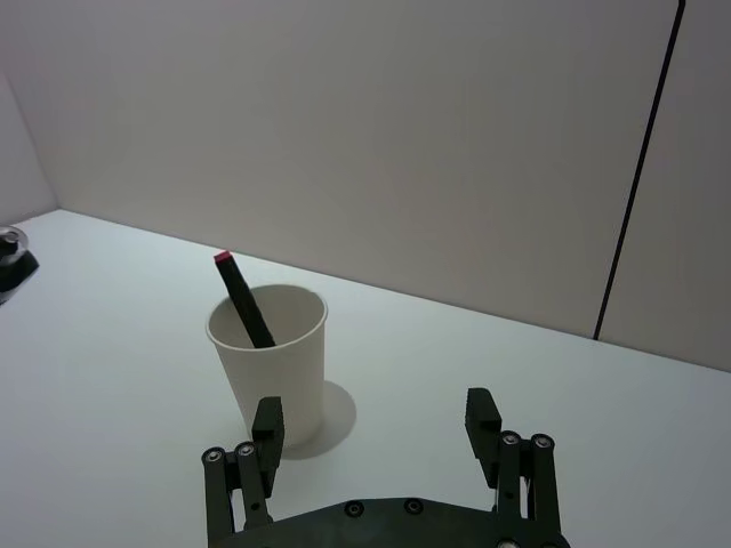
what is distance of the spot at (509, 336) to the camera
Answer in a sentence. From where the picture was taken, the spot at (509, 336) is about 48.4 cm away.
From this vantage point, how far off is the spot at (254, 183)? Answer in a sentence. The spot at (254, 183) has a depth from the camera of 59.4 cm.
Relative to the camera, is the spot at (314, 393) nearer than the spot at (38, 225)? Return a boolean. True
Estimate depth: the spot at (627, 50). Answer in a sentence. Looking through the camera, the spot at (627, 50) is about 35.1 cm away.
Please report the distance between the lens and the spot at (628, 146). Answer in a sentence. The estimated depth of the spot at (628, 146) from the camera is 37.9 cm.
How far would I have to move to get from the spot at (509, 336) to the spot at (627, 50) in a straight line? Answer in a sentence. A straight line from the spot at (509, 336) to the spot at (627, 50) would be 28.2 cm long.
